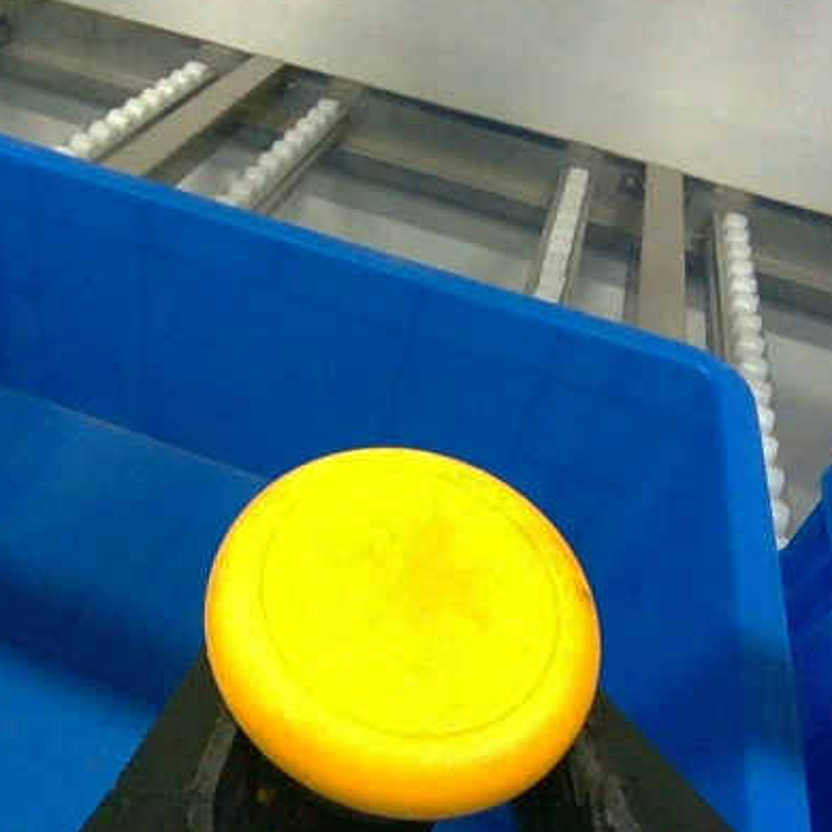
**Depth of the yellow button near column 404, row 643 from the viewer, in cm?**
Estimated at 7.1cm.

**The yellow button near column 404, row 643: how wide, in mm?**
Roughly 35mm.

